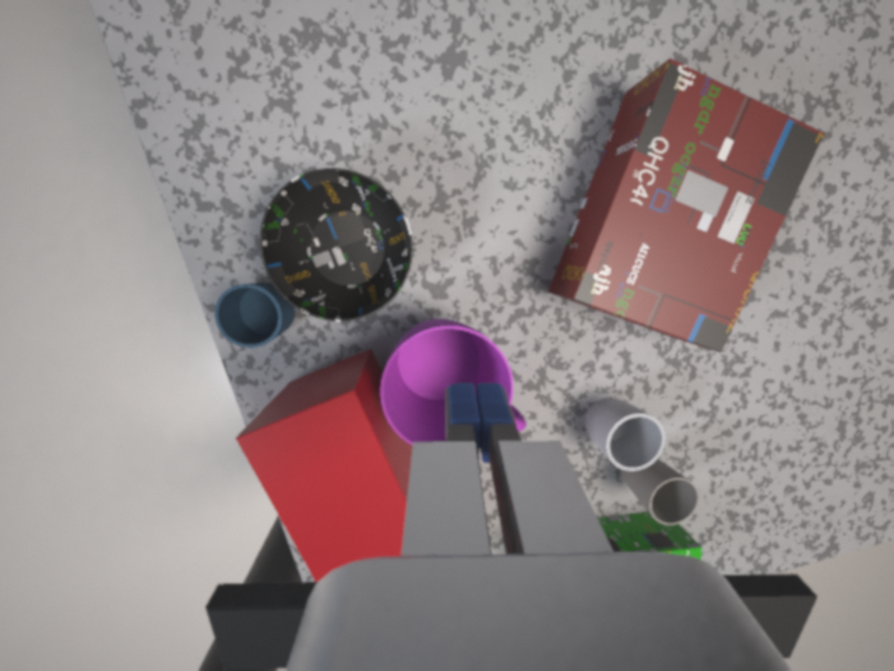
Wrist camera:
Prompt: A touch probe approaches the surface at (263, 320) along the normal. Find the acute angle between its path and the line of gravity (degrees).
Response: 0

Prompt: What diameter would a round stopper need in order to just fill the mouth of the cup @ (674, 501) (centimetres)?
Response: 4.5

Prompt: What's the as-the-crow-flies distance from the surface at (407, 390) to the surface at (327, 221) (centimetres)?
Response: 16.4

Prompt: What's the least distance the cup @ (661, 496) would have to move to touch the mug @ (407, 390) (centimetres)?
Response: 14.1

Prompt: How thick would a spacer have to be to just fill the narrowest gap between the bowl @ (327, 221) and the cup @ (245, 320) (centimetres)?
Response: 1.0

